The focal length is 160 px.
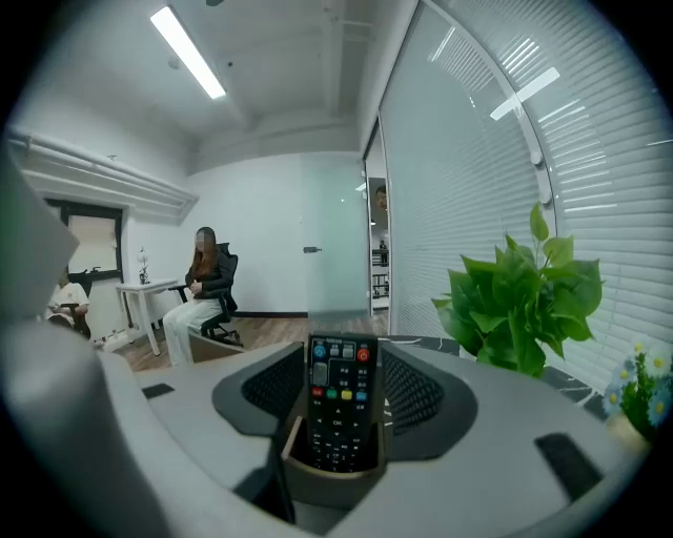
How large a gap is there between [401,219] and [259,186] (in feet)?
7.087

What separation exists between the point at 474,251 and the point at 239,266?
8.754 feet

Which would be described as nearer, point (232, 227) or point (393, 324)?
point (393, 324)

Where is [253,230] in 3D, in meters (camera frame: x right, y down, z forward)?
(-1.299, -0.547, 2.156)

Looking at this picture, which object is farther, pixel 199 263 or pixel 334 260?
pixel 334 260

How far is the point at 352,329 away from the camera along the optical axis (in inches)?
78.06

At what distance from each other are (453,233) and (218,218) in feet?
9.710

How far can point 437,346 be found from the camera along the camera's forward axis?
366mm

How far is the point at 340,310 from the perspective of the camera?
2256 millimetres

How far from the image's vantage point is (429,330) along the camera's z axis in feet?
2.515

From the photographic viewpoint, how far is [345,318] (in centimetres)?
226.9

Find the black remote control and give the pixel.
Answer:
[338, 405]

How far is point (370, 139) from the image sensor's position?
1652mm

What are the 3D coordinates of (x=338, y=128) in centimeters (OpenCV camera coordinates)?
(-6.2, -233.1, 217.5)

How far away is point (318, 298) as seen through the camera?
2.205m

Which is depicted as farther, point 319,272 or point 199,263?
point 319,272

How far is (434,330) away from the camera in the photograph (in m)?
0.718

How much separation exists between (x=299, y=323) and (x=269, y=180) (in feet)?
7.129
